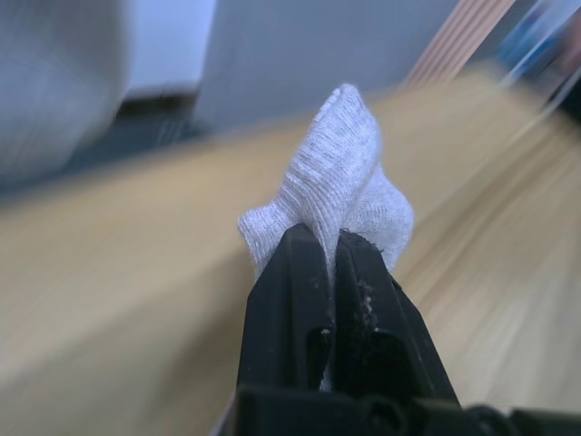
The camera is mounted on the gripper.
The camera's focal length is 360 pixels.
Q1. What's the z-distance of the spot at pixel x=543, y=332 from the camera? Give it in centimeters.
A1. 18.1 cm

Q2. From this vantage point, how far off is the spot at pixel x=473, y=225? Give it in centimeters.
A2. 22.1 cm

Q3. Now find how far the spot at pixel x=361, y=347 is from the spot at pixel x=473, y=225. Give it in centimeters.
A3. 18.8 cm

